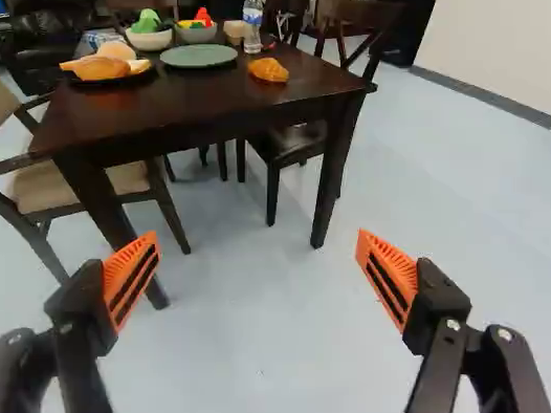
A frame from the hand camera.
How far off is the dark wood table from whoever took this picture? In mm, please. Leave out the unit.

536

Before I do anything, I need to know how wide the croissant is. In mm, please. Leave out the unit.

71

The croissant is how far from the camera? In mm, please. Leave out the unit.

663

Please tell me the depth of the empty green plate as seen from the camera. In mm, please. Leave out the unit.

835

